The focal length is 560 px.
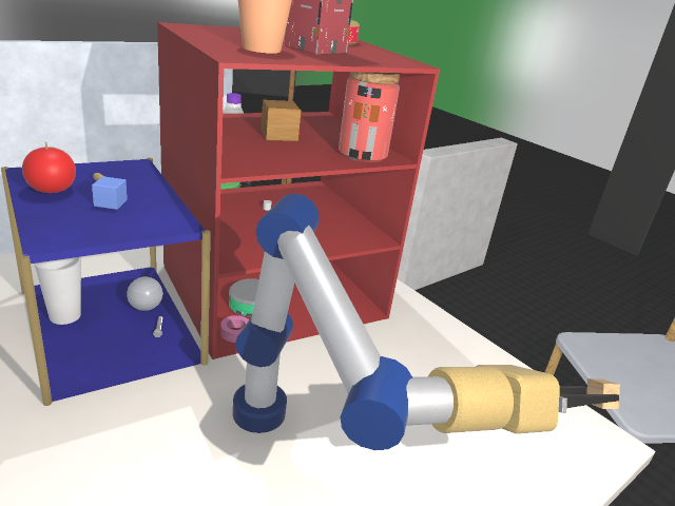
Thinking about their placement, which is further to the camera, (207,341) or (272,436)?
(207,341)

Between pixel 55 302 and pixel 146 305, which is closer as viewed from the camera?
pixel 55 302

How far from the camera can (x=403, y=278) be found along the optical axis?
2696 millimetres

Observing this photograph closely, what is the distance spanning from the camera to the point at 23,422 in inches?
29.39

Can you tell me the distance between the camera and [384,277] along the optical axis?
3.451 ft

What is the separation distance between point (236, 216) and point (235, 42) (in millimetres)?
309

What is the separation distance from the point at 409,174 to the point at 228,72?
2.745 feet

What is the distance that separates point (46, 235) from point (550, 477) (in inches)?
29.62

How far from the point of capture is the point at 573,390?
2.154 ft

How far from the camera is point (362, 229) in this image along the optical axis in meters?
1.032

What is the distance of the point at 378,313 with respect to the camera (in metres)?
1.068

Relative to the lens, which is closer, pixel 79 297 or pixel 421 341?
pixel 79 297

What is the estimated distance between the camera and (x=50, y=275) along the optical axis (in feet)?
2.825

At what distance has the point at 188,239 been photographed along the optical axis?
0.774 meters

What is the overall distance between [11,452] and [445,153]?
211.4 cm

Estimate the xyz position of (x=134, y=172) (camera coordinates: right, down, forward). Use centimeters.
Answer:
(-34.2, -13.6, 93.9)

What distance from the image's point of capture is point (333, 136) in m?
1.001

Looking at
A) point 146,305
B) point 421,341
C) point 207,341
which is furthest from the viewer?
point 421,341

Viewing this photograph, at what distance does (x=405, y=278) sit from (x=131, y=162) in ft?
6.130

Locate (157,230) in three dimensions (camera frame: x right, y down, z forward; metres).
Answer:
(-0.248, -0.031, 0.770)

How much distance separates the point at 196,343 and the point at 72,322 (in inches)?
8.15

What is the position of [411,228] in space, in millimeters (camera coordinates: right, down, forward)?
(344, -115, 2578)

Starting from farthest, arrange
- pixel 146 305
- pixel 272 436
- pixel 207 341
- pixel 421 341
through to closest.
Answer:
pixel 421 341
pixel 146 305
pixel 207 341
pixel 272 436
